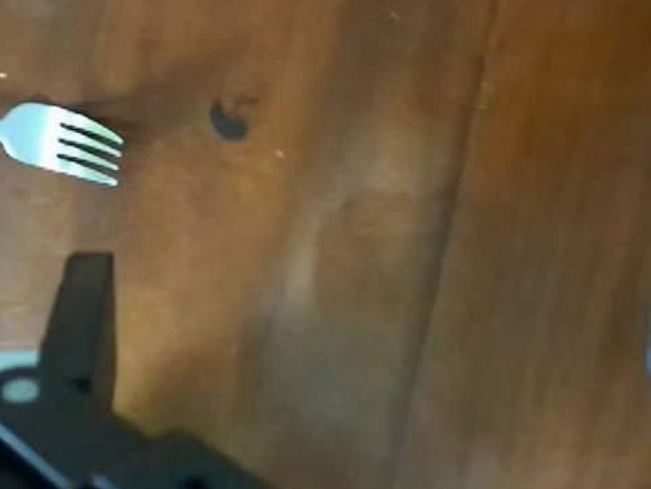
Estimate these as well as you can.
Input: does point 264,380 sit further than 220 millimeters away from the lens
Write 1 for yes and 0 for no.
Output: 1
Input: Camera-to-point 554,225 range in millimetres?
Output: 404
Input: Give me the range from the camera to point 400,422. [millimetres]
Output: 436
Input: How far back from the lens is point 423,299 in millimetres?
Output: 422
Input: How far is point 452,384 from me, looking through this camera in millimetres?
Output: 429
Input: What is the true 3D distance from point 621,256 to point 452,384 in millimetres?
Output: 85
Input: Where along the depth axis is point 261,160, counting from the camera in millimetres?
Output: 423
